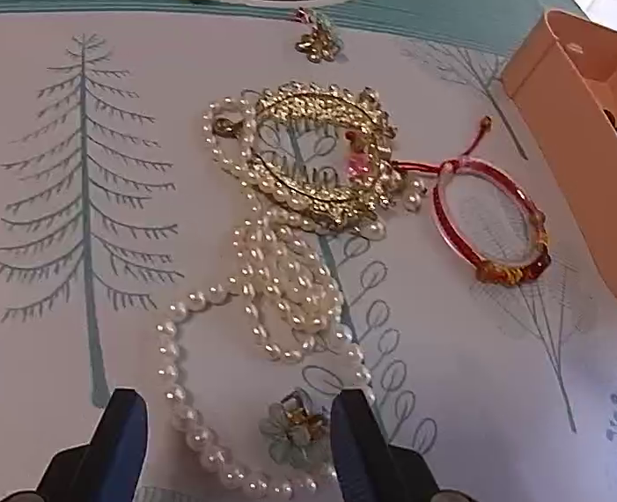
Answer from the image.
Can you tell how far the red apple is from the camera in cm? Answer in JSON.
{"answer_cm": null}
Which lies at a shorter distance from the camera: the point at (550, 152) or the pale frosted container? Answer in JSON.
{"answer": null}
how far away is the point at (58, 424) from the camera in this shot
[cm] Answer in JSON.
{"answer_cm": 13.9}
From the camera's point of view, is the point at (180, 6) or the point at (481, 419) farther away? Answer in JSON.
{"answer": "point at (180, 6)"}
